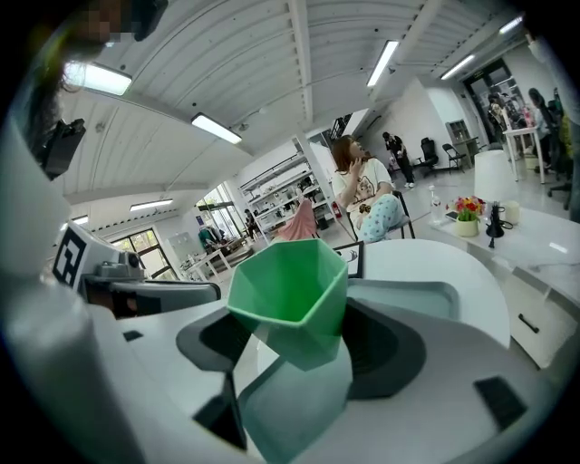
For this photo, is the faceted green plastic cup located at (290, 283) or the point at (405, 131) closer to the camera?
the faceted green plastic cup located at (290, 283)
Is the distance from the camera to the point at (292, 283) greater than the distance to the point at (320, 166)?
nope
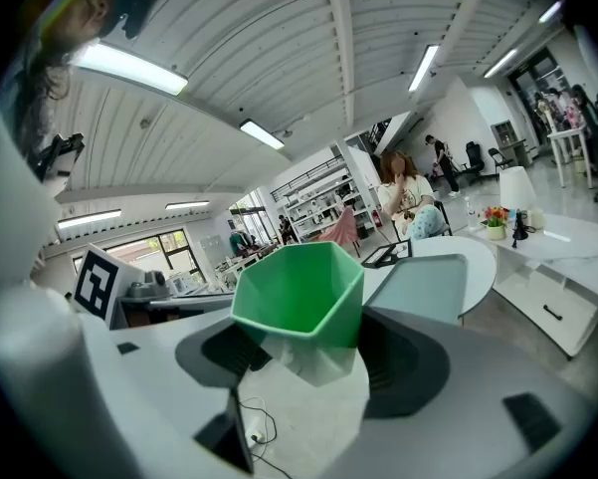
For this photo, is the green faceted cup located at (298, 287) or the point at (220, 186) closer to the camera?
the green faceted cup located at (298, 287)
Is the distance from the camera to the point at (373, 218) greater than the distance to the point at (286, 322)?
yep
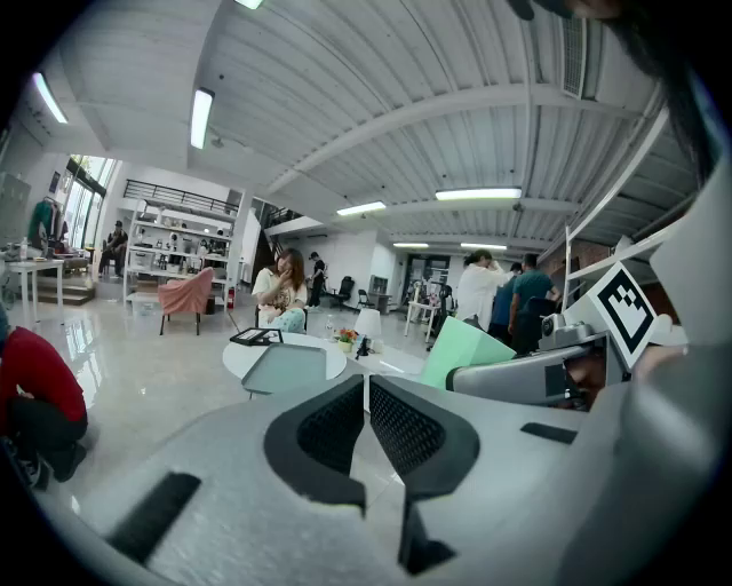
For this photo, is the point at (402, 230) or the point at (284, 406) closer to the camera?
the point at (284, 406)
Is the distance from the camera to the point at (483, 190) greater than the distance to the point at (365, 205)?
nope
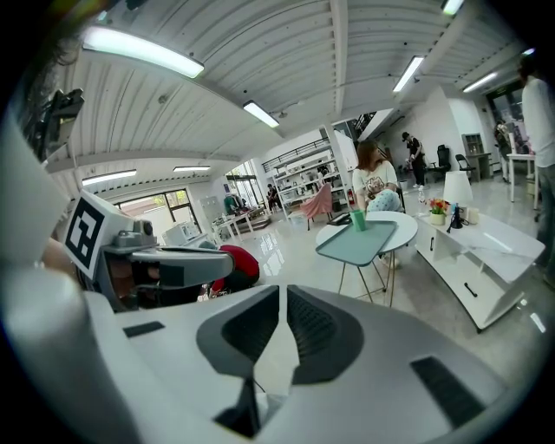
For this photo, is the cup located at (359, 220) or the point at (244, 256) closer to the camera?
the cup located at (359, 220)
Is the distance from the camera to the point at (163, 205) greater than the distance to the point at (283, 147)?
nope
